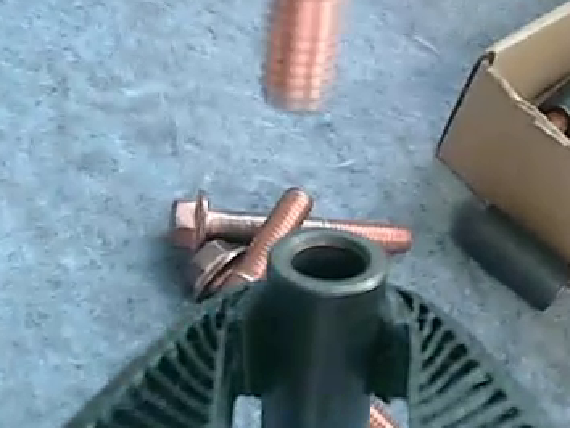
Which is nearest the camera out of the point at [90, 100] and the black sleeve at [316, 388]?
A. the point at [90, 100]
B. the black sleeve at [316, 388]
B
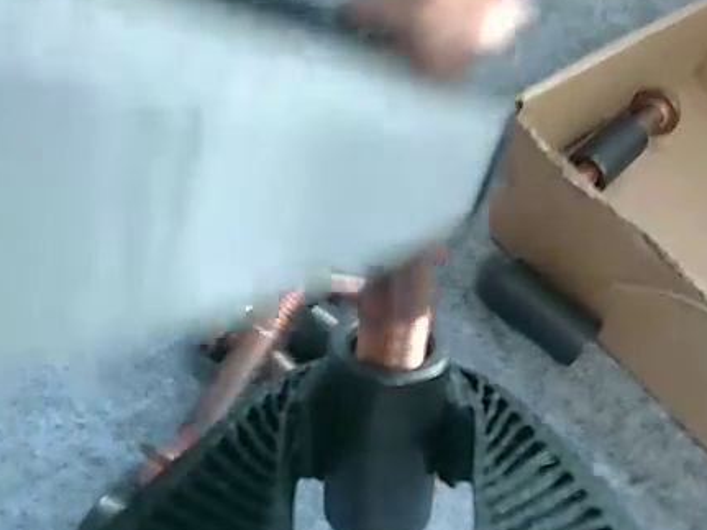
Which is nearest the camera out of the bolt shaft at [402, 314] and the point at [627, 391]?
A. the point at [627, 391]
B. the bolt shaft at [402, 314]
B
